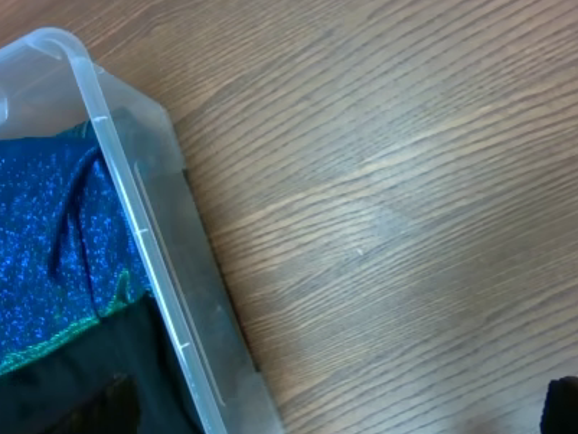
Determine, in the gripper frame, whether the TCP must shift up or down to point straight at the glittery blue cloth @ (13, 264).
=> It's down in the gripper's frame.
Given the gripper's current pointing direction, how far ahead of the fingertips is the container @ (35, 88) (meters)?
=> Close to 0.302 meters.
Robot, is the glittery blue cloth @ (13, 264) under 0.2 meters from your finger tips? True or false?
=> false
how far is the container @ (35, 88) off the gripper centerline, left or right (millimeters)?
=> It comes to 241 millimeters to the left.
